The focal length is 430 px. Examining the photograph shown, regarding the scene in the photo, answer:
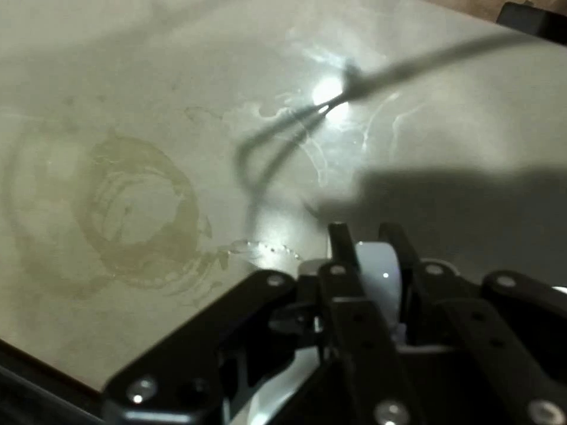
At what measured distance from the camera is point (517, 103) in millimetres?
189

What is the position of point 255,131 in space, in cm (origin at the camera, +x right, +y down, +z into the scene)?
(-1.4, -4.1, 21.8)

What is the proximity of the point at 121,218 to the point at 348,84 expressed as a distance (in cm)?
14.1

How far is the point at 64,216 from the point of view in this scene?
249 mm

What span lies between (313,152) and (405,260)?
9.0 centimetres

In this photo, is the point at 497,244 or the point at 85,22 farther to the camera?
the point at 85,22

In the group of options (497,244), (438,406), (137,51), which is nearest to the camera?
(438,406)

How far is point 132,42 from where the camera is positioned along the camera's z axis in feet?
0.744

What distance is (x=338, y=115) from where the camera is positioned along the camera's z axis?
207mm

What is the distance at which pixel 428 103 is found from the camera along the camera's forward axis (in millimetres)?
197

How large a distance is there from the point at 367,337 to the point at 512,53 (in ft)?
0.519

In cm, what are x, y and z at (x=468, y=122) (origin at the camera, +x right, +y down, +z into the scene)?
(8.3, -4.1, 19.4)

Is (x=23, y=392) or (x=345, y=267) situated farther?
(x=23, y=392)

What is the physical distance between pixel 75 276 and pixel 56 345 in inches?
1.83

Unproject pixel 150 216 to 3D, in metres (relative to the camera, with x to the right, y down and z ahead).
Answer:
(-0.072, 0.002, 0.237)

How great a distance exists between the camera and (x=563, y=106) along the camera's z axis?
0.606ft

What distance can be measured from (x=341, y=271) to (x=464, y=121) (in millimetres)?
111

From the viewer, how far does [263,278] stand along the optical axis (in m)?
0.122

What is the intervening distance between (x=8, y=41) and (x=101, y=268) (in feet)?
0.449

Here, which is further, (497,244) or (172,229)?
(172,229)

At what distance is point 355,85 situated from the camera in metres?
0.204

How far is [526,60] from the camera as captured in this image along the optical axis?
7.32 inches

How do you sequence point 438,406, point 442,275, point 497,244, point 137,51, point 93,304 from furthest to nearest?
point 93,304
point 137,51
point 497,244
point 442,275
point 438,406
